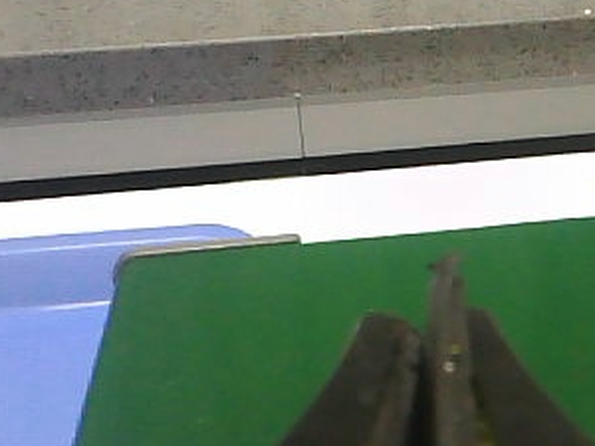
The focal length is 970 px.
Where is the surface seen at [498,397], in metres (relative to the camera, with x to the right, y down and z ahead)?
(0.018, 0.016, 0.088)

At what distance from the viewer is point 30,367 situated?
486 mm

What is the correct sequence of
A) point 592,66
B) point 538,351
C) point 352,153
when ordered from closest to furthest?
point 538,351, point 592,66, point 352,153

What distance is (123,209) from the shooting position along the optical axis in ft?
1.970

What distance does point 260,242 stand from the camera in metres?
0.436

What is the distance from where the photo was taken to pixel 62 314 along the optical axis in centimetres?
51.7

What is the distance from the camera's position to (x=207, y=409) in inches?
14.14

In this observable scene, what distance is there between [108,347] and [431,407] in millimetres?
308

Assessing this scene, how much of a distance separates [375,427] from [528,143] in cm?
54.7

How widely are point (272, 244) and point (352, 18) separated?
19.9 centimetres

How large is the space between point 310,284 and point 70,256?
0.506ft

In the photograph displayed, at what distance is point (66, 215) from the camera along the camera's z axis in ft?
1.974

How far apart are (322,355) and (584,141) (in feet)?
1.006

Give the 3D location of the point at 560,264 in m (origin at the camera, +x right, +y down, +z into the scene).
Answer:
(0.110, 0.018, 0.403)

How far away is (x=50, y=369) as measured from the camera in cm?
48.3

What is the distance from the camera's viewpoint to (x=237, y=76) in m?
0.581

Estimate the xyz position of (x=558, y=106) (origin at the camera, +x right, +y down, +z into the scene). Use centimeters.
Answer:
(16.3, -7.3, 59.2)

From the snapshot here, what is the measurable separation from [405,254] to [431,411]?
326 millimetres

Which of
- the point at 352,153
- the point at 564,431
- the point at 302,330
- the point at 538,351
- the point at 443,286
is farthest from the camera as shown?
the point at 352,153

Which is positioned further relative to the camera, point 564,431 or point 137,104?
point 137,104

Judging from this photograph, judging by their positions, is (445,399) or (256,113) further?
(256,113)

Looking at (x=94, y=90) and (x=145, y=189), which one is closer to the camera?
(x=94, y=90)

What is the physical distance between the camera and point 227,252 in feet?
1.424
